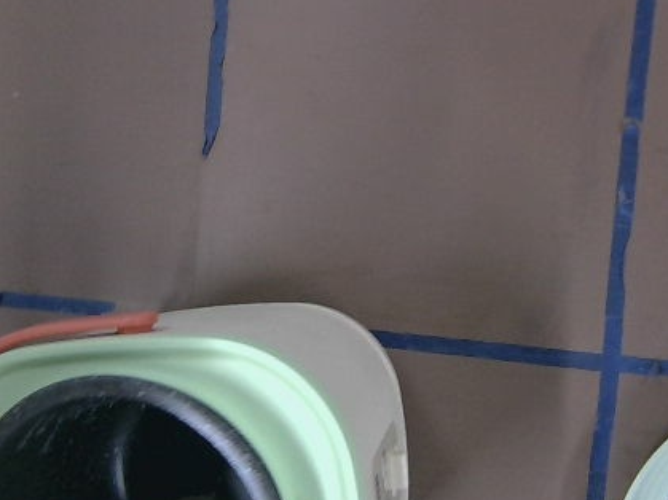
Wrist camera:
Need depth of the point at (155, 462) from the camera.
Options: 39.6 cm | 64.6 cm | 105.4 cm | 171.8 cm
39.6 cm
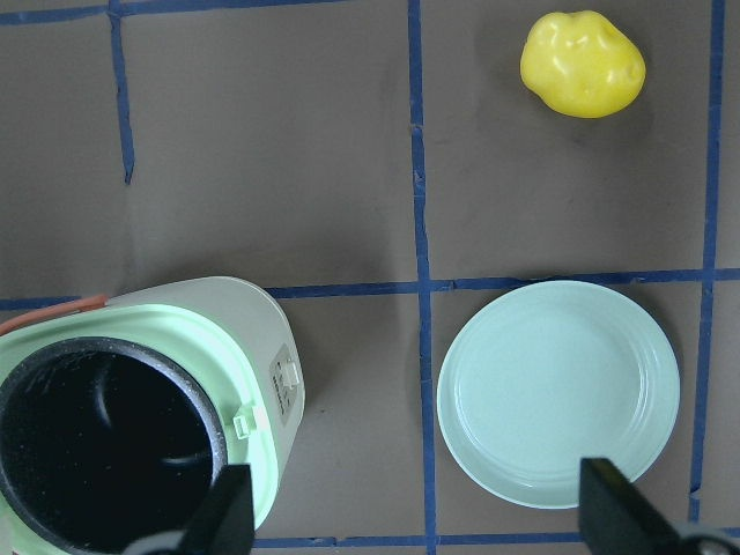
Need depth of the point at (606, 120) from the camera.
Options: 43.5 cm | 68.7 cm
43.5 cm
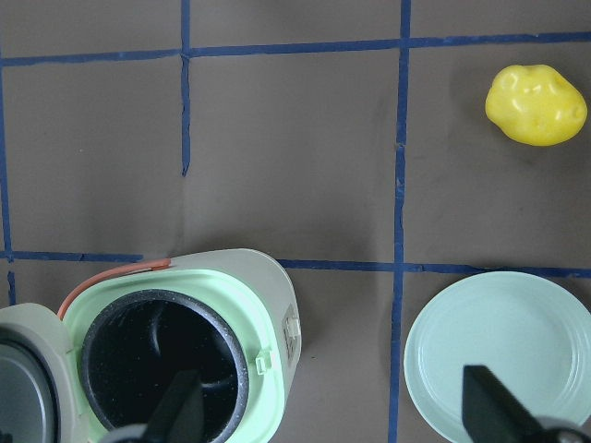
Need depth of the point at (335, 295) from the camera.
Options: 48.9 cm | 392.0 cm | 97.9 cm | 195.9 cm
48.9 cm
